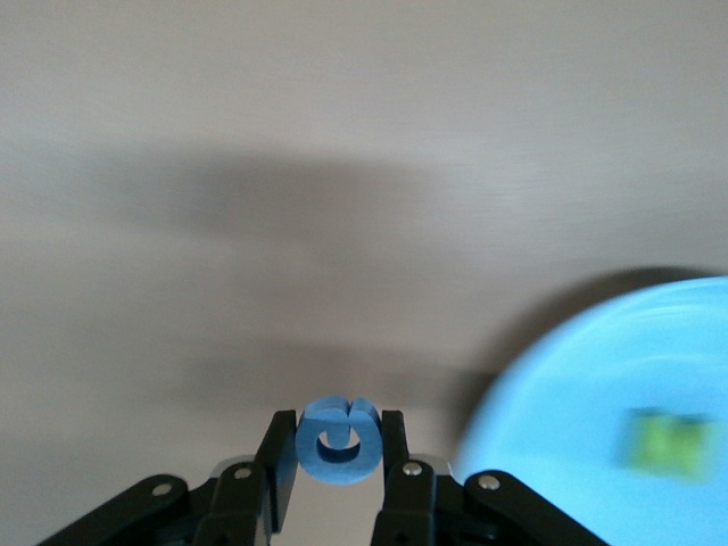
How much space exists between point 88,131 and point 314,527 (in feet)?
0.698

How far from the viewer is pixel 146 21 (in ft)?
0.591

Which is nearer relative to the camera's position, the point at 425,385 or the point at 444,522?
the point at 444,522

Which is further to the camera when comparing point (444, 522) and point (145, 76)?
point (145, 76)

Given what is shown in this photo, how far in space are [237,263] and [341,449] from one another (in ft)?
0.306

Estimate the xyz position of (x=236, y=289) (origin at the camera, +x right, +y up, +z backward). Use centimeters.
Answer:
(-5.9, -0.7, -19.9)

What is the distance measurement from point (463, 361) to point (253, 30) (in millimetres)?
168

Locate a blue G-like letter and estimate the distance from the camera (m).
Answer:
(337, 437), 0.147 m

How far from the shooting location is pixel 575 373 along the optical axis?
0.191 meters

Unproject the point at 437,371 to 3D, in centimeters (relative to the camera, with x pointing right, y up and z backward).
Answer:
(3.2, -4.4, -20.1)

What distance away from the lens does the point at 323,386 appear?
20.5cm

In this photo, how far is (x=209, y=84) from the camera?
18.4cm

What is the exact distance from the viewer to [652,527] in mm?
204

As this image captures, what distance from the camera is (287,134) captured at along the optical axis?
0.186 m

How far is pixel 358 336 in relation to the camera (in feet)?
0.656

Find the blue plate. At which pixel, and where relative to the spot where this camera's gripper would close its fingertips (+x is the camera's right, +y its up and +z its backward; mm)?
[614, 398], offset (121, 5, -30)

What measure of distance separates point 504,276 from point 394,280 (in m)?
0.048

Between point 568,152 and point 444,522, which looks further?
point 568,152

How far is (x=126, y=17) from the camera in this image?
18.0 cm
